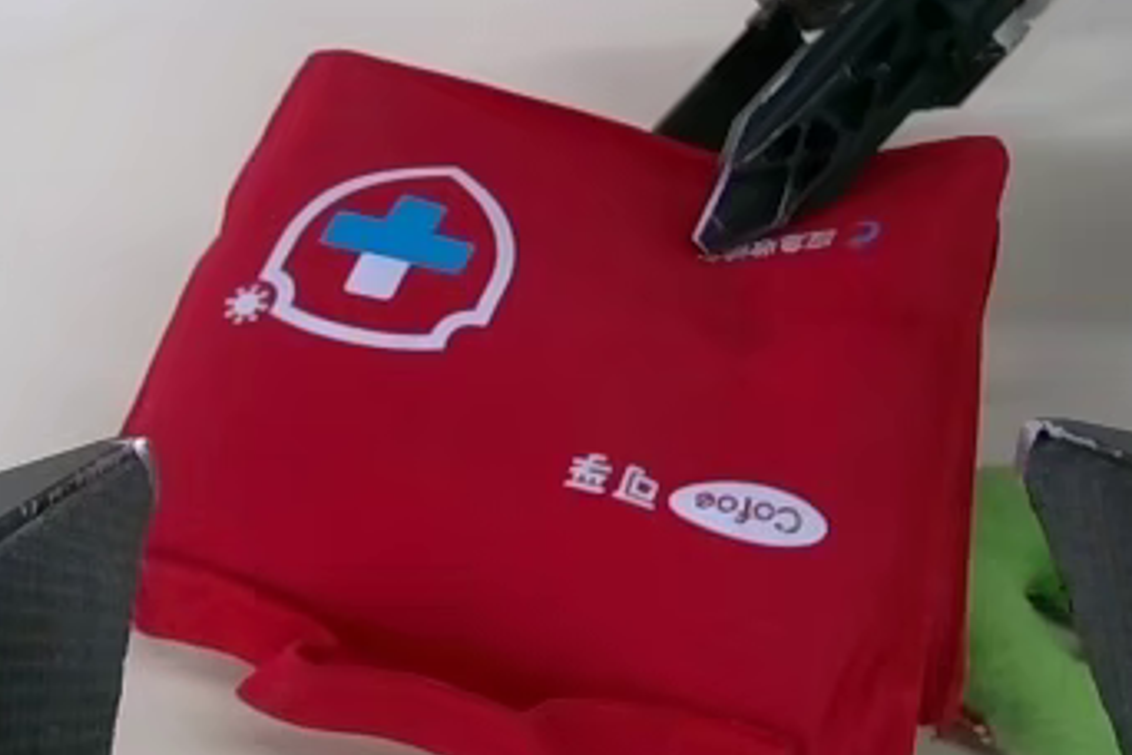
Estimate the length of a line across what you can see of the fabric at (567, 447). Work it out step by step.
Actual size ≈ 17.0 cm
Opposite edges: (144, 391), (967, 501)
Size in pixels = √((967 - 144)² + (501 - 391)²) = 830 px
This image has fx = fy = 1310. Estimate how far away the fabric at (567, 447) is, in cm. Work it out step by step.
Distance = focal length × actual size / size in pixels = 1310 × 17.0 / 830 = 26.8 cm
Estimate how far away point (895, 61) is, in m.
0.286
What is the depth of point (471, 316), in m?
0.286
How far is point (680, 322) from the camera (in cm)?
28.2
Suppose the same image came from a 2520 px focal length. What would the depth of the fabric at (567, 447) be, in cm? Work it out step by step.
Distance = focal length × actual size / size in pixels = 2520 × 17.0 / 830 = 51.6 cm
